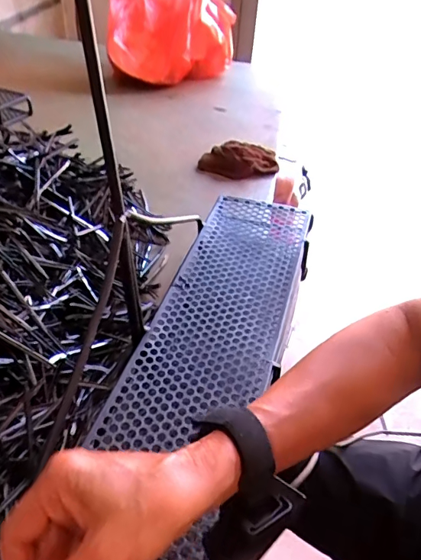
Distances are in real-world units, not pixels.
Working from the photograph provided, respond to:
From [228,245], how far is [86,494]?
40.9 centimetres

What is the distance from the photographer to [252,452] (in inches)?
10.80

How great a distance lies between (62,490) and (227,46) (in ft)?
3.706

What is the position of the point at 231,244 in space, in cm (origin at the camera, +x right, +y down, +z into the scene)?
(2.8, -4.7, 60.8)

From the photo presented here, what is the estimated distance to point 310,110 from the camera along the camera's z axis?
908mm

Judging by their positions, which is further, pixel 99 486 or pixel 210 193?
pixel 210 193

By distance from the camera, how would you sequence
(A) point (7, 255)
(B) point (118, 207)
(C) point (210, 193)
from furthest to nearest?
(C) point (210, 193)
(A) point (7, 255)
(B) point (118, 207)

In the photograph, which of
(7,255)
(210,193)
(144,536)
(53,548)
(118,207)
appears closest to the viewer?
(144,536)

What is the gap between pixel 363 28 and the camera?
0.497 m

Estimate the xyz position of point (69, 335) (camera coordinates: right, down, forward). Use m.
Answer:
(-0.167, 0.066, 0.544)

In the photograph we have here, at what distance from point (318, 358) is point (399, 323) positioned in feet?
0.229

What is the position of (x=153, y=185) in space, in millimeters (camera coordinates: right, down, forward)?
(-103, -173, 833)

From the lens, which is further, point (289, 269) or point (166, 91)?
point (166, 91)

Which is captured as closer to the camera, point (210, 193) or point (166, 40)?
point (210, 193)

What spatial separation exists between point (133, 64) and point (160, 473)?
41.36 inches

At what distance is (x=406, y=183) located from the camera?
0.382m

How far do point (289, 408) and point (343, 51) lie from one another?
523 mm

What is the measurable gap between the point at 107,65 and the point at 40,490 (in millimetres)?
1074

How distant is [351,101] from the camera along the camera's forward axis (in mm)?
770

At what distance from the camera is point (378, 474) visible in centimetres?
50.7

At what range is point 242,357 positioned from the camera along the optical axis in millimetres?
472

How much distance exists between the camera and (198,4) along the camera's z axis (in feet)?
3.553

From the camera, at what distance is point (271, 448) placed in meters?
0.284
